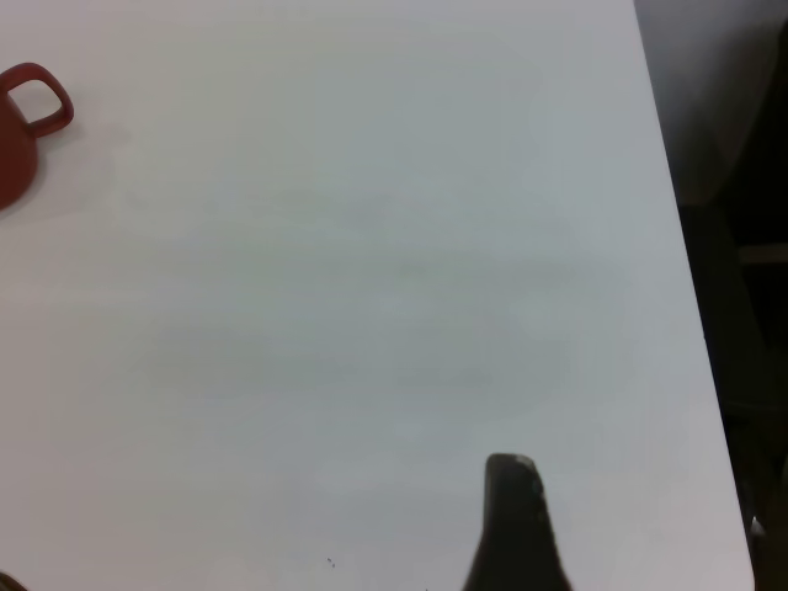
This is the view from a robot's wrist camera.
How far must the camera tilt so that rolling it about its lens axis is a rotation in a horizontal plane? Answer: about 30 deg
